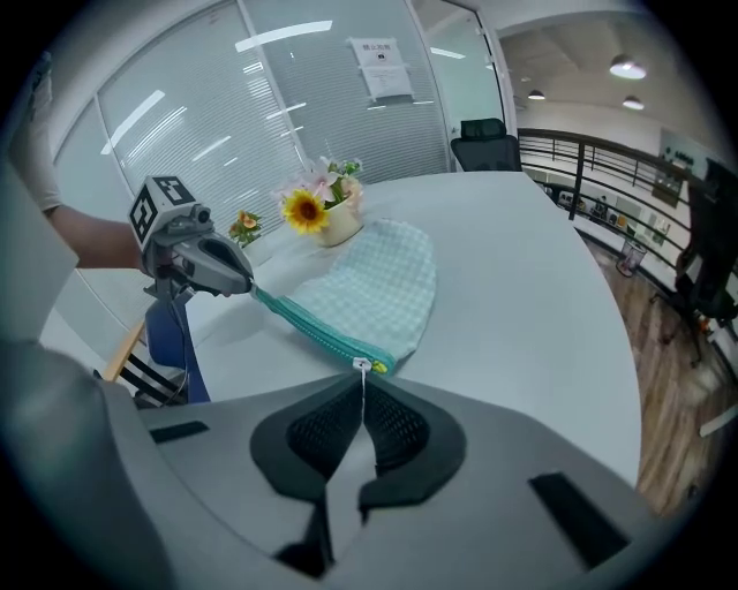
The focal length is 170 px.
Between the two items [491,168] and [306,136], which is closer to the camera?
[306,136]

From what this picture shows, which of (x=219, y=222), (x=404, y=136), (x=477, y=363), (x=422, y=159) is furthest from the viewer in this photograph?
(x=422, y=159)

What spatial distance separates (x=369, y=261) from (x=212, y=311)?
413mm

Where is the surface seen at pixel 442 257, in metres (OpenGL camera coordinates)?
(0.108, 0.048, -0.238)

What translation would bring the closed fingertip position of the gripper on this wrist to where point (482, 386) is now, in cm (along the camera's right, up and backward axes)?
(9.6, -2.1, -0.4)

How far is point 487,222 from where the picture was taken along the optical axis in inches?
10.79

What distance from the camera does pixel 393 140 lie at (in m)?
0.94

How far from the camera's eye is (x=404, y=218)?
382 mm

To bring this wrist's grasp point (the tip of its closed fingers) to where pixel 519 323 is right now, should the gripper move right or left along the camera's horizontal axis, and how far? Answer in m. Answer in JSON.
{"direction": "right", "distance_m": 0.151}

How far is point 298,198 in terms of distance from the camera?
11.16 inches

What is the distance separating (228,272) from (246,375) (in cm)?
12.7

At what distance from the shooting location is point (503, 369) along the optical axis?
11.3 centimetres

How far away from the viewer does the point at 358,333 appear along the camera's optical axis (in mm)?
155

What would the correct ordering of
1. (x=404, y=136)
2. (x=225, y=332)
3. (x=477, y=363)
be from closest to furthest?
(x=477, y=363), (x=225, y=332), (x=404, y=136)

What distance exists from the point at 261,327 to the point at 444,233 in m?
0.34

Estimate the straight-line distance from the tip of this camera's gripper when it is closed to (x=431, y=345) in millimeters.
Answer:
79

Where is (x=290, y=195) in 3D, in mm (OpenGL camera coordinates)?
(-161, 198, -316)

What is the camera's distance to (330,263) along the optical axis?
1.071 ft

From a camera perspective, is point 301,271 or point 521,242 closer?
point 521,242

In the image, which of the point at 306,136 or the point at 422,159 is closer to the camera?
the point at 306,136

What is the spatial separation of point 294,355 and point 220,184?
113.9 centimetres

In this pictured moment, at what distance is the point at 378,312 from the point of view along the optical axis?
0.16m

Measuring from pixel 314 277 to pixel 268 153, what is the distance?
0.97 metres

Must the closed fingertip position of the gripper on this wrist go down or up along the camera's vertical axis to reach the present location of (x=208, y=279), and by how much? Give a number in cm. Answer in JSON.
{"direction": "up", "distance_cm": 6.6}

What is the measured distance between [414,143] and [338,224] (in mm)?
1163

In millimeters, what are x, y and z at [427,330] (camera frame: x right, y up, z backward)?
(58, -38, -162)

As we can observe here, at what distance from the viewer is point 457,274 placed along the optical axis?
0.673 feet
